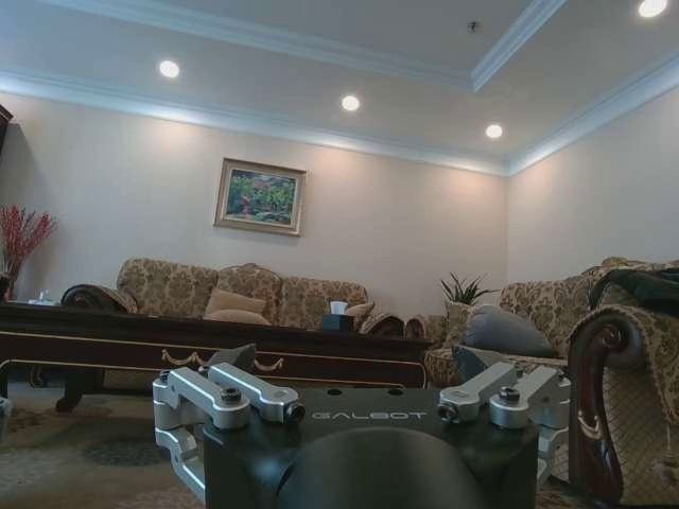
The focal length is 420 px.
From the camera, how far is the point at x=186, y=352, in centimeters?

In camera coordinates, the point at x=186, y=352 has a depth of 153.8 cm.

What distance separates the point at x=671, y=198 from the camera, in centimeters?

The camera sees the point at x=671, y=198 at a depth of 267.1 cm.

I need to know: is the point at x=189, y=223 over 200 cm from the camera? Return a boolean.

True

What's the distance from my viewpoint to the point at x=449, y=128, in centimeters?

The depth of the point at x=449, y=128 is 396.5 cm.

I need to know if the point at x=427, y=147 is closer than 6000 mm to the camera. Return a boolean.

True

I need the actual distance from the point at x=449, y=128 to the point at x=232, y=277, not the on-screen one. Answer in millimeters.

The segment joining the point at x=449, y=128 and the point at x=232, y=277 has a length of 2447 mm.

